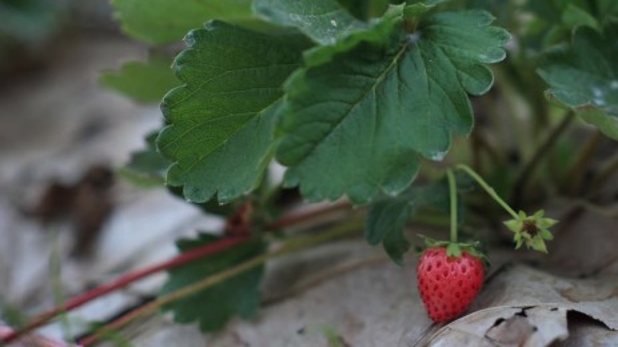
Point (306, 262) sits 39 cm from the camera.
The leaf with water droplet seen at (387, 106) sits 32 cm from the camera.
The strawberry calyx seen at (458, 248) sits 32 cm from the camera.
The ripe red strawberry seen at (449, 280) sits 32 cm from the camera.
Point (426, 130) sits 31 cm from the camera.
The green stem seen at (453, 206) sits 33 cm from the camera.
